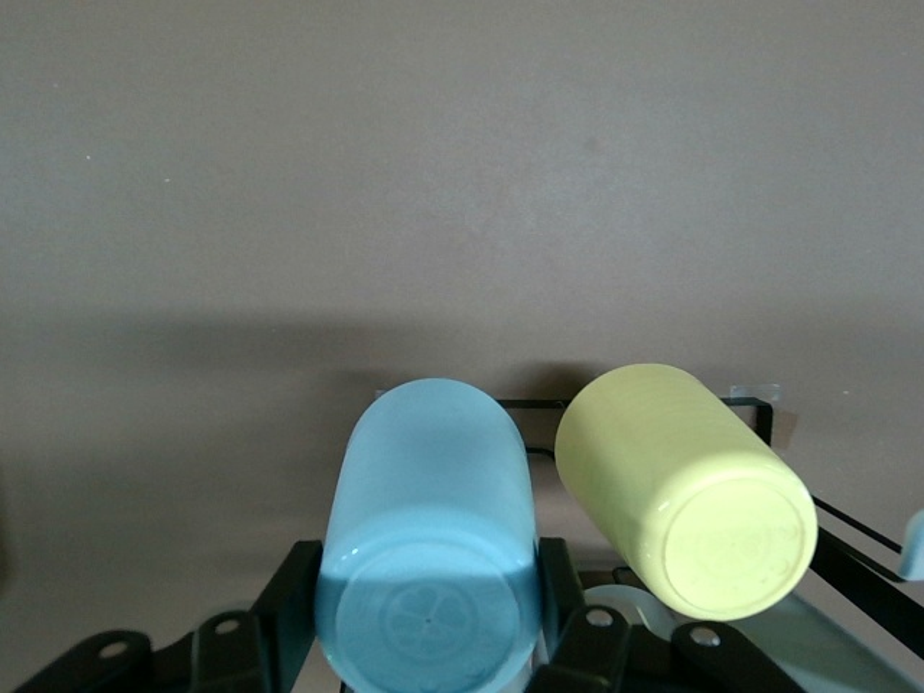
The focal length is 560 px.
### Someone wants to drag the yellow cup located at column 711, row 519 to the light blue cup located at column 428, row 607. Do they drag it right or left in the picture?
left

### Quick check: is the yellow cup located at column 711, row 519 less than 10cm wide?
yep

